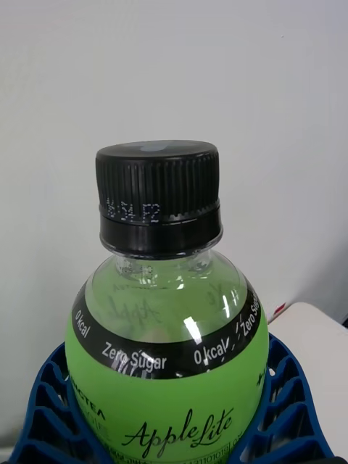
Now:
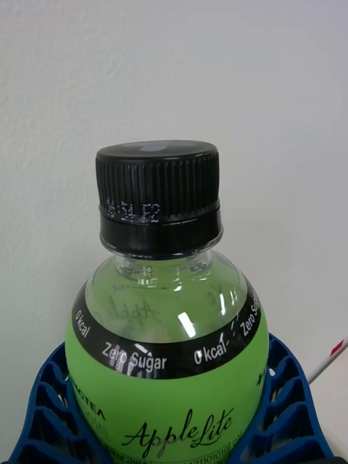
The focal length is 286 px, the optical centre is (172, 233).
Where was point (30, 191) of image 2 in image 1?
[68, 205]
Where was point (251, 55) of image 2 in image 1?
[220, 106]
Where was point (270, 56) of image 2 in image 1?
[234, 104]
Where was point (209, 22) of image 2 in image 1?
[191, 88]
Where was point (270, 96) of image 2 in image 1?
[233, 131]
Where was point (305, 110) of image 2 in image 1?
[259, 138]
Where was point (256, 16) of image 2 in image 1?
[225, 79]
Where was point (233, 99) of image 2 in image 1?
[205, 137]
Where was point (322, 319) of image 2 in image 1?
[269, 286]
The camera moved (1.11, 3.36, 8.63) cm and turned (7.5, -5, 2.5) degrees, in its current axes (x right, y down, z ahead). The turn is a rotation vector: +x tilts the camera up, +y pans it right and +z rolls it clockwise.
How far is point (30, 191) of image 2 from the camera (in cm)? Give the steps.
In image 1: (68, 205)
Lens distortion: small
With the camera's turn undone = (68, 205) rotated by (-7.5, 5, -2.5) degrees = (95, 247)
Parallax in x = 95 - 30 = 65 px
Pixels from centre = 95 - 172 = -77 px
Depth = (focal length * move right - pixels from centre * move ahead) / parallax = (286 * 1.11 - (-77) * 8.63) / 65 = (317.46 - (-664.51)) / 65 = 981.97 / 65 = 15.1 cm
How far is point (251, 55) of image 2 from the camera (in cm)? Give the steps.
In image 1: (220, 106)
Lens distortion: small
With the camera's turn undone = (220, 106) rotated by (-7.5, 5, -2.5) degrees = (238, 144)
Parallax in y = 144 - 55 = 89 px
Pixels from centre = 144 - 233 = -89 px
Depth = (focal length * move down - pixels from centre * move ahead) / parallax = (286 * 3.36 - (-89) * 8.63) / 89 = (960.96 - (-768.07)) / 89 = 1729.03 / 89 = 19.4 cm
